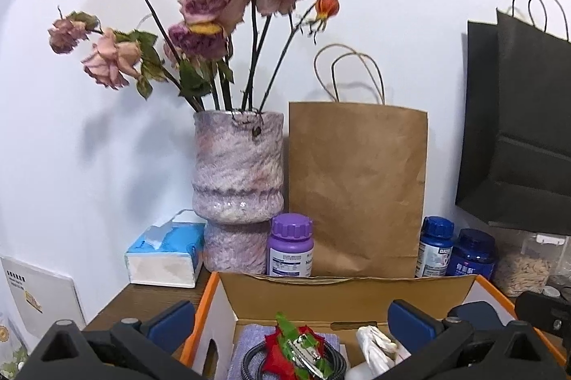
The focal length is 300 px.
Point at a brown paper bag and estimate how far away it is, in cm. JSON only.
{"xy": [358, 159], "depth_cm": 40.2}
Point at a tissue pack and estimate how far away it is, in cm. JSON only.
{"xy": [166, 254], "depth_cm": 38.8}
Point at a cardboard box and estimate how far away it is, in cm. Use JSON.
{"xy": [335, 305], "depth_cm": 33.9}
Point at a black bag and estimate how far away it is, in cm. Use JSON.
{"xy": [520, 95], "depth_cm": 30.6}
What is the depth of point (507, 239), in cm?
41.7
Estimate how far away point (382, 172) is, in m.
0.399
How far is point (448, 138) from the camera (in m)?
0.442
